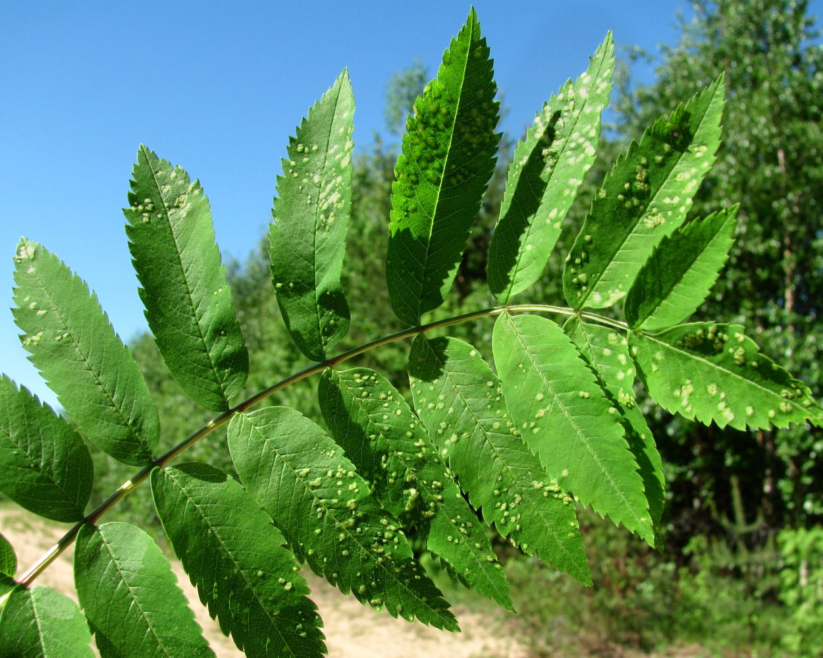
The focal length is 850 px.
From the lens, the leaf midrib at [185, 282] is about 5.8 in away.
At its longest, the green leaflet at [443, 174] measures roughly 2.2 in.
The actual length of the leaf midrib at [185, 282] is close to 1.8 in.
